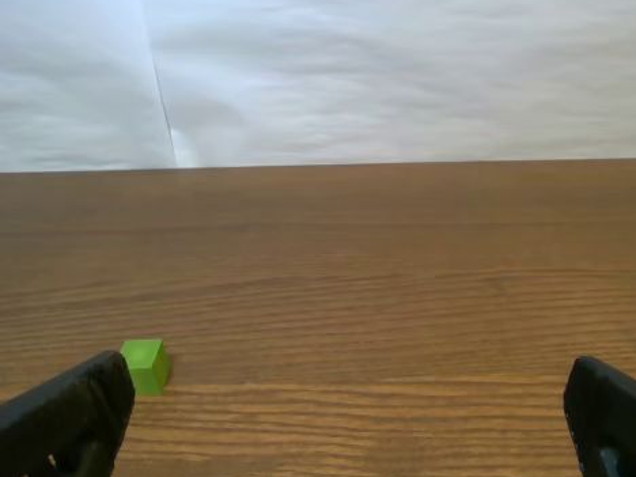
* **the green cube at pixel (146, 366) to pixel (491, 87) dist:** 52.2 centimeters
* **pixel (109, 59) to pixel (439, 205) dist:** 45.2 centimeters
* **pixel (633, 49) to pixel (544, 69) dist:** 11.2 centimeters
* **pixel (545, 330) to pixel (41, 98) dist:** 65.9 centimeters
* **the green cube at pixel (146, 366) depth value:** 30.1 centimeters
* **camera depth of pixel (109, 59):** 57.8 centimeters
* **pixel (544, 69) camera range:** 55.9 centimeters
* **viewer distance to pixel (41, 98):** 60.9 centimeters
